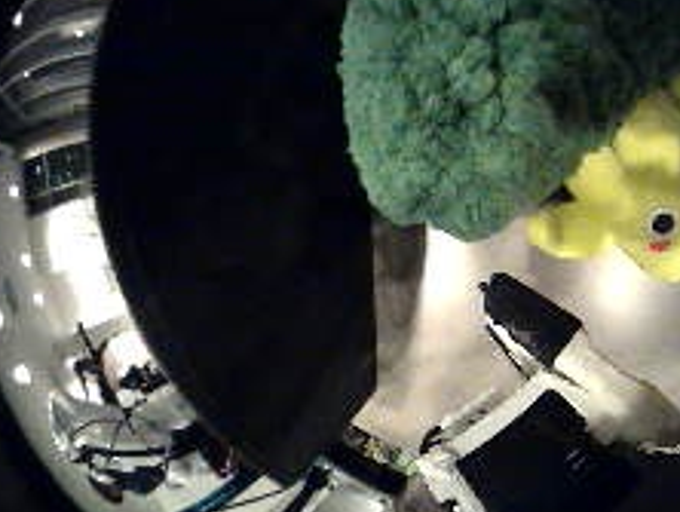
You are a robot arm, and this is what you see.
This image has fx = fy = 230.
Depth-wise, how much farther is the spot at pixel (454, 378) than the spot at pixel (268, 354)? Answer in a sentence. -> The spot at pixel (454, 378) is farther by 62 mm.
Work out which of the spot at pixel (292, 360) and the spot at pixel (424, 378) is closer to the camera. Tell me briefly. -> The spot at pixel (292, 360), I think.
Quick one: depth of the spot at pixel (283, 222)? Answer in a sentence. -> Its depth is about 98 mm.
Report the depth value at the spot at pixel (549, 216). Tell me briefly. -> 58 mm, roughly.
please estimate depth for the spot at pixel (298, 378)
Tell me briefly. -> Looks like 126 mm.
